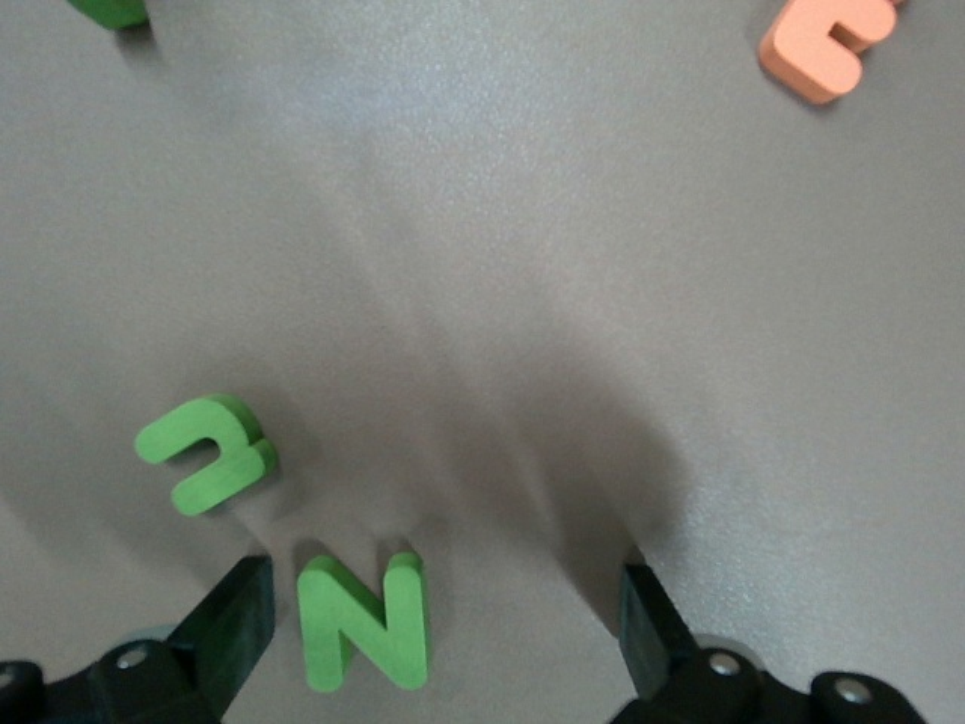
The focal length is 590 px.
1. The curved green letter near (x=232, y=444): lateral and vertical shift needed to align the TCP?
Approximately 4.8 centimeters to the left and 4.7 centimeters up.
